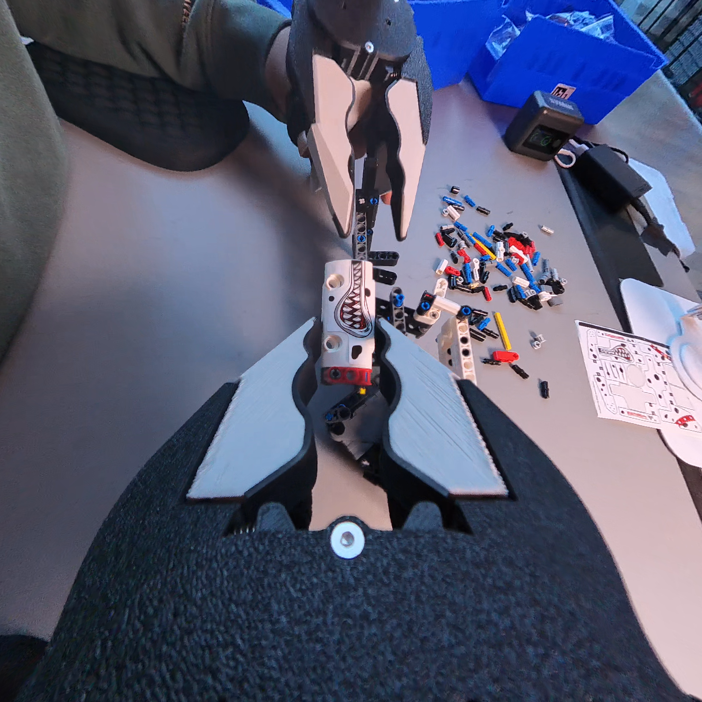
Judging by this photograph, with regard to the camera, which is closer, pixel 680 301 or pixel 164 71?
pixel 164 71

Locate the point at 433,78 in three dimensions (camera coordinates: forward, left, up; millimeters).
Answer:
(411, -115, 380)

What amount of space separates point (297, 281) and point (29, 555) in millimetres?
224

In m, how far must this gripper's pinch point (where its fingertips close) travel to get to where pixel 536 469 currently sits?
0.104

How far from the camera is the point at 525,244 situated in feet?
1.140

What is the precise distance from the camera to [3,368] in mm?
175

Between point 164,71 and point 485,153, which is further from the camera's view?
point 485,153

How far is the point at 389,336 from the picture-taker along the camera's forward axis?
0.390 feet

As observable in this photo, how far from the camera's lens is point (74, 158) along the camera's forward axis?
24.0cm

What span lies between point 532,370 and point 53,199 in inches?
16.26

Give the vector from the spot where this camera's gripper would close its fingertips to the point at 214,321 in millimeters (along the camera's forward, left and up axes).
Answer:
(66, 102, 7)

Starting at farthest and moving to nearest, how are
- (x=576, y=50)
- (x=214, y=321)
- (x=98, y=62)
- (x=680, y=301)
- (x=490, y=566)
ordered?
(x=576, y=50) → (x=680, y=301) → (x=98, y=62) → (x=214, y=321) → (x=490, y=566)

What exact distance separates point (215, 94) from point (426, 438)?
368 millimetres

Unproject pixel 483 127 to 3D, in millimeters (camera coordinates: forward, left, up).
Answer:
(438, -197, 332)

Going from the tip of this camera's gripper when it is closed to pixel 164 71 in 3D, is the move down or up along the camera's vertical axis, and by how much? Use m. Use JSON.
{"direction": "up", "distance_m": 0.236}

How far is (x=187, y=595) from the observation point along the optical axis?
4.5 cm

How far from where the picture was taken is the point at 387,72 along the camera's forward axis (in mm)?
194

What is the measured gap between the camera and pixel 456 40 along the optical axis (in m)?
0.375

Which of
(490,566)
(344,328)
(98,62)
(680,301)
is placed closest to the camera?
(490,566)

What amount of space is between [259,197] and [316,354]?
218mm

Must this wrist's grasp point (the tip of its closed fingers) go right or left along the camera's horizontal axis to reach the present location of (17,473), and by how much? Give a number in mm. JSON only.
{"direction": "left", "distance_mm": 180}

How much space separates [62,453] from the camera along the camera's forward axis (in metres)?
0.167

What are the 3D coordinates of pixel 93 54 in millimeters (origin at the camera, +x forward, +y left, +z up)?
(247, 216, 249)

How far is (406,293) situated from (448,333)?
0.302ft

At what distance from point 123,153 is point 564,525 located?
0.370 meters

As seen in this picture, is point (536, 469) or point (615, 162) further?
point (615, 162)

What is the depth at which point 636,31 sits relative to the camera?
484 millimetres
